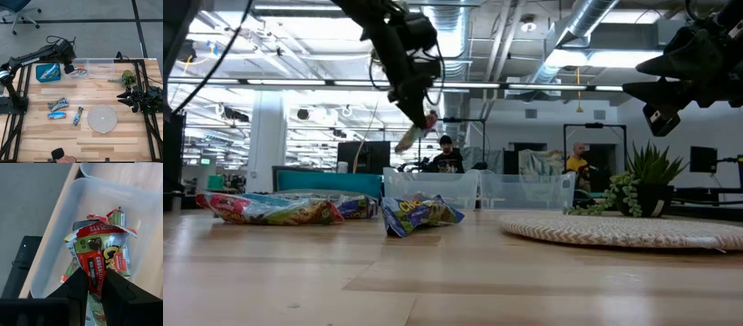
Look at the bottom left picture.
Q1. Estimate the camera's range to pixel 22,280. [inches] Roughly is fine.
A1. 25 inches

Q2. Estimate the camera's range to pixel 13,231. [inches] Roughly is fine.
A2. 52 inches

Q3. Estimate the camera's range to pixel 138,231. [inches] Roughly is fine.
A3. 11 inches

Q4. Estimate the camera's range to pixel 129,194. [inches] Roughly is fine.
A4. 11 inches

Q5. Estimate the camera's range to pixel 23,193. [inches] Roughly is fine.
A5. 53 inches

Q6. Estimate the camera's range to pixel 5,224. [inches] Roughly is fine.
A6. 53 inches

